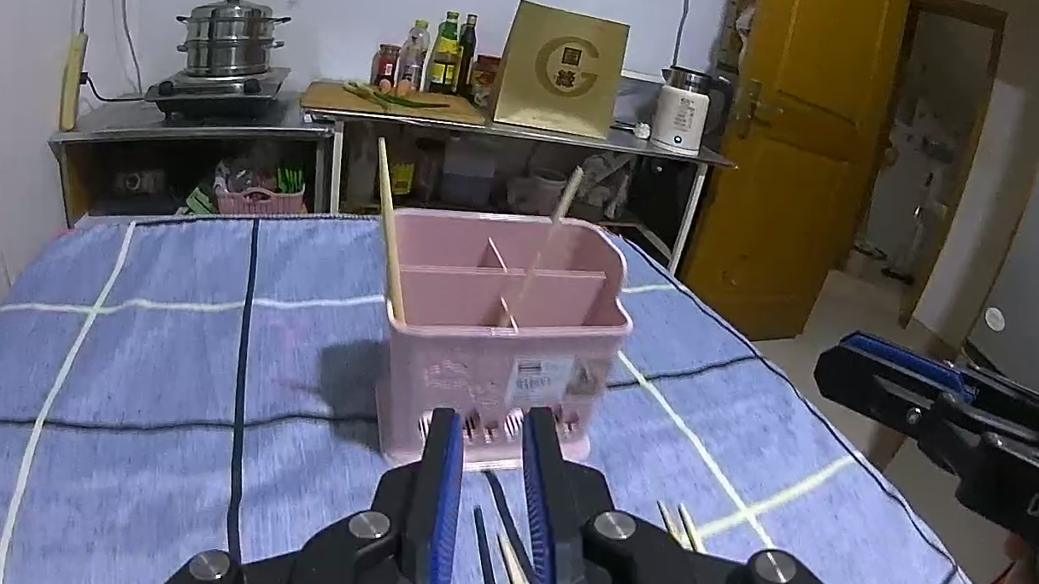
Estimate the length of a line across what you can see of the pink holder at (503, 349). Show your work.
Physical span ~ 17.0 cm
Opposite edges: (497, 464), (514, 216)
Apparent span = sqrt((514 - 497)**2 + (464 - 216)**2) = 249 px
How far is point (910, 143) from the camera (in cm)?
283.7
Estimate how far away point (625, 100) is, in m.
1.506
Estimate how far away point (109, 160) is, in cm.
111.2
